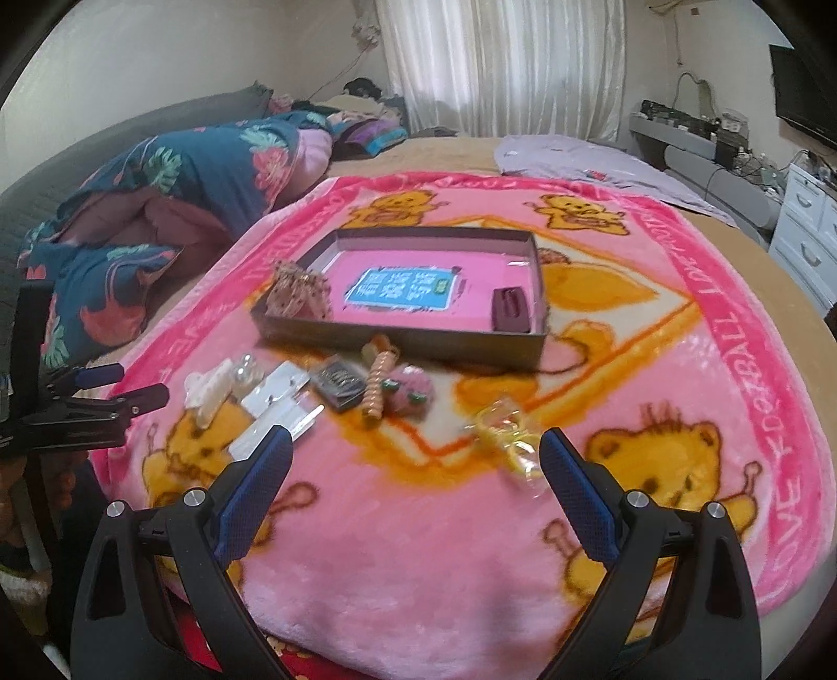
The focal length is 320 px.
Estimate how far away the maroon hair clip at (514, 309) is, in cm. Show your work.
Actual span ≈ 3.7 cm
Edges: (491, 309), (529, 309)
Span in pixels = 529 - 491 = 38 px
Depth = focal length · actual span / span in pixels = 320 · 3.7 / 38 = 31.2 cm
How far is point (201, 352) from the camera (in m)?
0.341
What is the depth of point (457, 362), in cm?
28.7
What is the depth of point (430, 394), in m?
0.251
